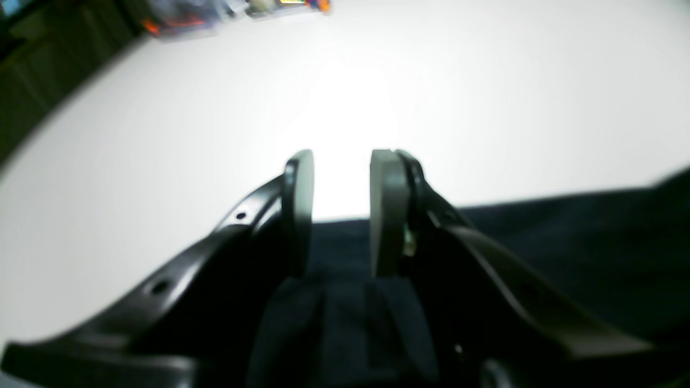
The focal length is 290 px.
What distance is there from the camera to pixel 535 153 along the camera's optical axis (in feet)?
0.77

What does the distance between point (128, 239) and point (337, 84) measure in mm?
287

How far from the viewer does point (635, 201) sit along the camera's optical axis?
0.634 ft

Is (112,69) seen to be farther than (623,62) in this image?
Yes

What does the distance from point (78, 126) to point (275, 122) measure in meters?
0.34

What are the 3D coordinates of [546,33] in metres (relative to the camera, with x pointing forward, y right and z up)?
(0.385, 0.261, 0.218)

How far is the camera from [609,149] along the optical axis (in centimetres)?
22.6

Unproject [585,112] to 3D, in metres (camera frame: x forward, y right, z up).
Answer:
(0.260, 0.210, 0.075)

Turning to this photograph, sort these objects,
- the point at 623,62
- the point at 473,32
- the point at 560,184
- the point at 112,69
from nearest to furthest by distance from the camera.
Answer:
the point at 560,184, the point at 623,62, the point at 473,32, the point at 112,69

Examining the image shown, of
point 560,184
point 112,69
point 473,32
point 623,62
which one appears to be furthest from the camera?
point 112,69

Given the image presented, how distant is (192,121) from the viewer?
38.0cm

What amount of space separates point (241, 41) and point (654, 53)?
637 mm

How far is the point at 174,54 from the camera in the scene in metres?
0.60

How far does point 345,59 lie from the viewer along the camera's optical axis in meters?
0.44

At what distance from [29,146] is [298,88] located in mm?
409

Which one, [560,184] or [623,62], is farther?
[623,62]

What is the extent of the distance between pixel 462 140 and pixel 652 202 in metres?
0.13

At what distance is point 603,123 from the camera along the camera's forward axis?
0.806 feet

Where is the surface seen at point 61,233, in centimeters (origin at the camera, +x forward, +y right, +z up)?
(27.5, -27.6, -3.4)

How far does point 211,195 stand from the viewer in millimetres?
273

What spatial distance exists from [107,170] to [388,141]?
1.058 ft

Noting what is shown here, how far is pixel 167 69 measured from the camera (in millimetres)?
541

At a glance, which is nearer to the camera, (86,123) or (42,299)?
(42,299)
